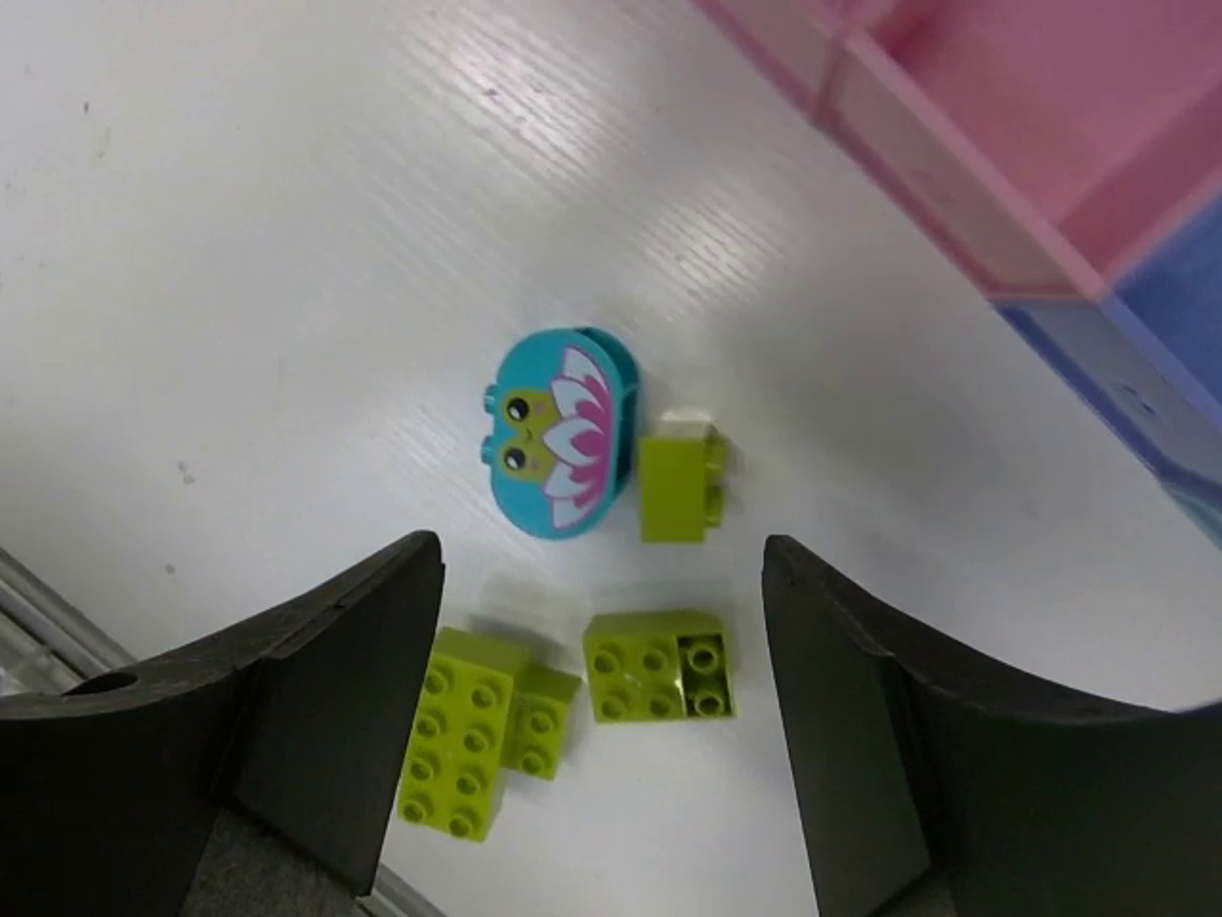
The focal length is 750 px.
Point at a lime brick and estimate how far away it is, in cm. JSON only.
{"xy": [655, 663], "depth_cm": 24.2}
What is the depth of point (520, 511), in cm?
22.6
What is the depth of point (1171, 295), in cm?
21.1
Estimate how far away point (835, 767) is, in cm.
9.5
